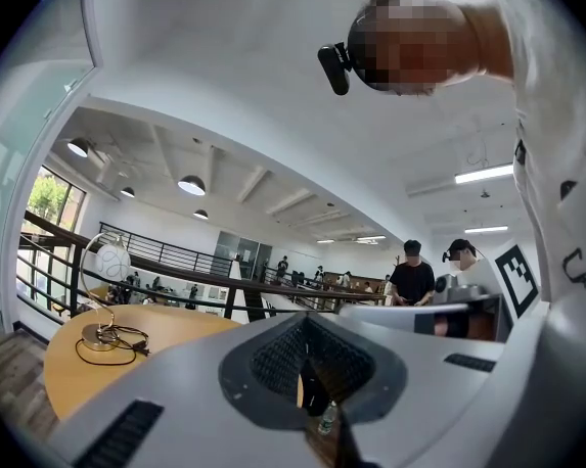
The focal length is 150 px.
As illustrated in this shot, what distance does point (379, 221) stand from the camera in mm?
2297

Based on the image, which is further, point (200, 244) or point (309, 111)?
point (200, 244)

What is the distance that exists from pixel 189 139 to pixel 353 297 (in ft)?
15.082

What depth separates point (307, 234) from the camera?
21.463 ft

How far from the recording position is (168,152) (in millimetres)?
3362

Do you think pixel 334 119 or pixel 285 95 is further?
pixel 334 119

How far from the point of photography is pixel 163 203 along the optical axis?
4512 millimetres

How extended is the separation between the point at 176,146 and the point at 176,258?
12.009ft

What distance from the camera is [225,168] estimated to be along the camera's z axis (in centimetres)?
401.6

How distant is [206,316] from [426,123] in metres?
3.485

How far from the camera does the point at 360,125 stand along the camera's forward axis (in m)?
2.050

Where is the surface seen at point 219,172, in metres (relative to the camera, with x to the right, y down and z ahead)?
(-2.180, -1.832, 4.204)

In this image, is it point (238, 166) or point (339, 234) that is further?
point (339, 234)

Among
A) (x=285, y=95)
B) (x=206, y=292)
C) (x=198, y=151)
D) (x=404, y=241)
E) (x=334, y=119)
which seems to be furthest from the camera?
(x=206, y=292)

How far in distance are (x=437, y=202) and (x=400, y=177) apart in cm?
145.3

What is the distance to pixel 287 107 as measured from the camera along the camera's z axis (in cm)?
164.1

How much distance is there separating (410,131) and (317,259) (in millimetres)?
5307

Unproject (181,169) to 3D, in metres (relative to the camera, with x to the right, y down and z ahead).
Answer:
(-3.437, -2.009, 4.038)

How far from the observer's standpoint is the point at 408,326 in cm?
8.3

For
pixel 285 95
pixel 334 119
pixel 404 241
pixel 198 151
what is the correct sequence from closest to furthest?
pixel 285 95, pixel 334 119, pixel 404 241, pixel 198 151

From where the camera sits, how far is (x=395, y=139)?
2.073 meters

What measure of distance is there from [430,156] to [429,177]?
600 mm

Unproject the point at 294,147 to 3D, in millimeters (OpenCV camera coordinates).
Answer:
(4, -959, 1593)
